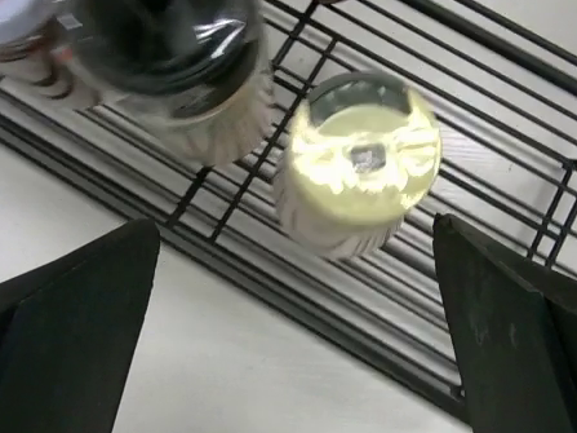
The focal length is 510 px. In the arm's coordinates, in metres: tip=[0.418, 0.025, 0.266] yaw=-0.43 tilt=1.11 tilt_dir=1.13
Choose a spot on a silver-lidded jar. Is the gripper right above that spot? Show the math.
Silver-lidded jar: at (363, 154)
Where the gripper would land: (302, 261)
Error right in the picture ~ 0.020 m
Error up in the picture ~ 0.020 m
Picture right, in the arm's axes = (cos(yaw), sin(yaw)) = (cos(-0.43), sin(-0.43)) = (0.909, -0.417)
Picture up, in the arm's axes = (-sin(yaw), cos(yaw)) = (0.417, 0.909)
Move = error right * picture right + error up * picture up = 0.020 * (0.909, -0.417) + 0.020 * (0.417, 0.909) = (0.027, 0.010) m
Target = tip + move = (0.418, 0.025) + (0.027, 0.010) = (0.445, 0.035) m
Distance to move = sqrt(0.027**2 + 0.010**2) = 0.029 m
Lined up (within 0.02 m)? 0.029 >= 0.02, so no
